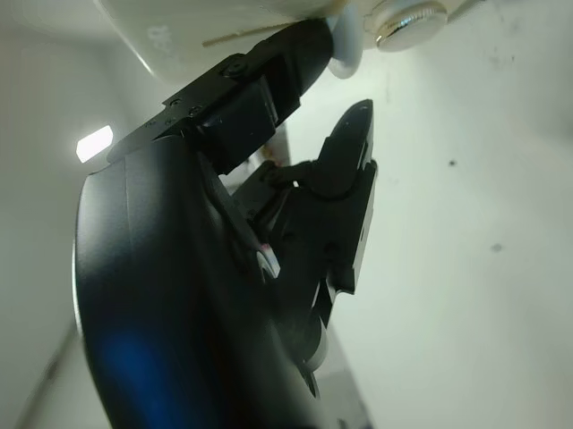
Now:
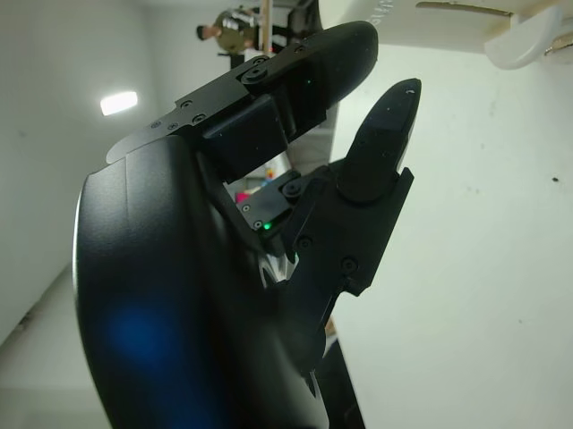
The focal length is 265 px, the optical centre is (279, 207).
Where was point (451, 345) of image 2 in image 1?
[397, 362]
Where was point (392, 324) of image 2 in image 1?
[353, 341]
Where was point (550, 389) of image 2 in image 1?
[481, 409]
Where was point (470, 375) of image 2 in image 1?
[419, 392]
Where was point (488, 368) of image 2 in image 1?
[429, 385]
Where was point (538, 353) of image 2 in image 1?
[459, 372]
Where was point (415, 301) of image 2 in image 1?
[359, 318]
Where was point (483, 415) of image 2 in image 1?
out of view
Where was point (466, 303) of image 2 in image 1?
[392, 319]
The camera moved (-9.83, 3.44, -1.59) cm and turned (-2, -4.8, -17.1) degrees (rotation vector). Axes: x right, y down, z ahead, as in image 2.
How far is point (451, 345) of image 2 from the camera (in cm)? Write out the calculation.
In image 1: (397, 362)
Lens distortion: small
Corrected for the turn = (397, 362) rotated by (2, 4.8, 17.1) degrees = (370, 386)
Disparity in x = 370 − 451 = -81 px
Pixels from centre = 370 − 279 = 91 px
Depth = (focal length × move right − pixels from centre × move ahead) / disparity = (265 × (-9.83) − 91 × (-1.59)) / (-81) = (-2604.95 − (-144.69)) / (-81) = -2460.26 / (-81) = 30.4 cm
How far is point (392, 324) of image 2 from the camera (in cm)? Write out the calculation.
In image 1: (353, 341)
Lens distortion: small
Corrected for the turn = (353, 341) rotated by (2, 4.8, 17.1) degrees = (334, 351)
Disparity in x = 334 − 392 = -58 px
Pixels from centre = 334 − 279 = 55 px
Depth = (focal length × move right − pixels from centre × move ahead) / disparity = (265 × (-9.83) − 55 × (-1.59)) / (-58) = (-2604.95 − (-87.45)) / (-58) = -2517.5 / (-58) = 43.4 cm
